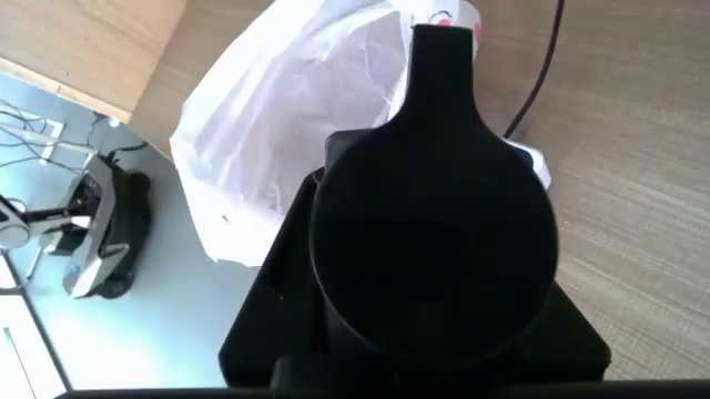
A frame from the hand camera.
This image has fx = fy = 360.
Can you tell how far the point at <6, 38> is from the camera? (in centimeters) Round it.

51

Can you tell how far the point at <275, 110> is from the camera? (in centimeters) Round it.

42

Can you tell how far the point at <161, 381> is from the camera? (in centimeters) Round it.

140

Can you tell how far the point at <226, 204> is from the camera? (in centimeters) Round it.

36

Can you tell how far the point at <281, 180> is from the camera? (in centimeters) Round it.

44

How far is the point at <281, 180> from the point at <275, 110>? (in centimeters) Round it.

8

